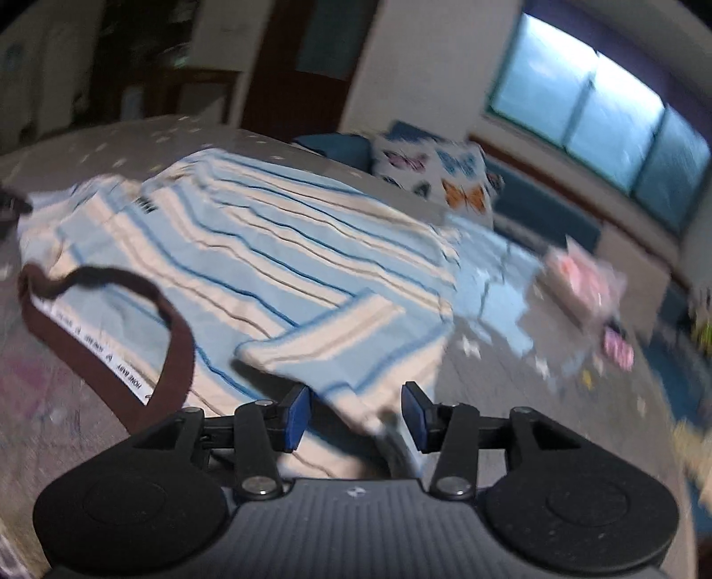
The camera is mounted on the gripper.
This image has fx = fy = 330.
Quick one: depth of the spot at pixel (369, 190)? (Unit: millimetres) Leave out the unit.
539
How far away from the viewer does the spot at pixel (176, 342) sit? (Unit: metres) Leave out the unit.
0.175
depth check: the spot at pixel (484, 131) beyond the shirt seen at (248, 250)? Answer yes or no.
Yes
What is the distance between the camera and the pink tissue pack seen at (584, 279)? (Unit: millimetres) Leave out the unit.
394
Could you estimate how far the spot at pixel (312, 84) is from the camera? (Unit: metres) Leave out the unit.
2.034
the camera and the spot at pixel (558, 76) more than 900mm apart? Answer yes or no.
Yes
